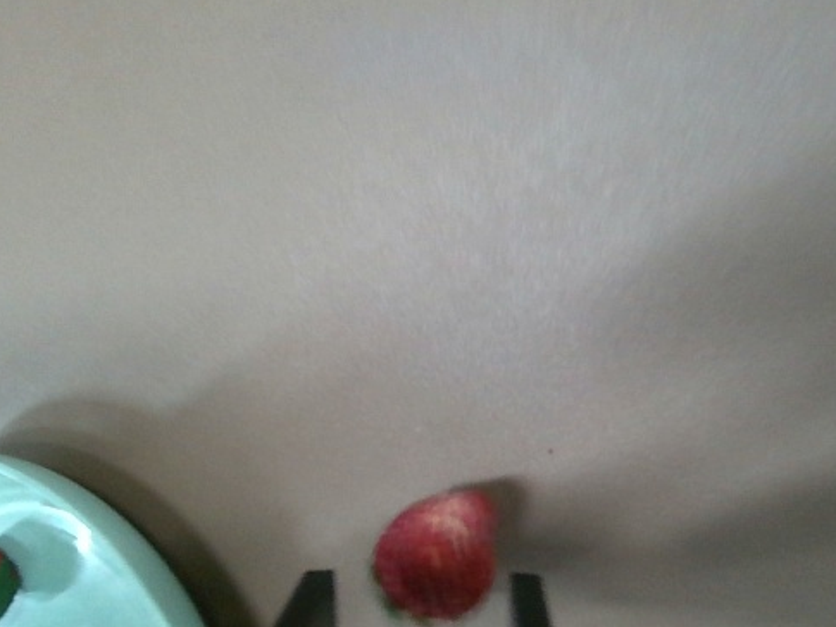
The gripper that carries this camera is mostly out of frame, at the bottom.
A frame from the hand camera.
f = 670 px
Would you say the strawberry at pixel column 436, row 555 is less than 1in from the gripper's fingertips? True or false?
false
